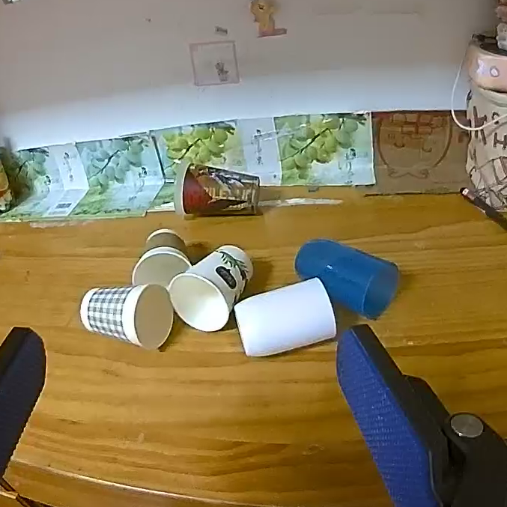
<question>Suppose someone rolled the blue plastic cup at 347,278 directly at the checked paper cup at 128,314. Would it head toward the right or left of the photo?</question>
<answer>left</answer>
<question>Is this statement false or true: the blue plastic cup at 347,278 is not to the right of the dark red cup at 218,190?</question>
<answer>false</answer>
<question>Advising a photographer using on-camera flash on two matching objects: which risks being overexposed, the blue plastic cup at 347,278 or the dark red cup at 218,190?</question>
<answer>the blue plastic cup</answer>
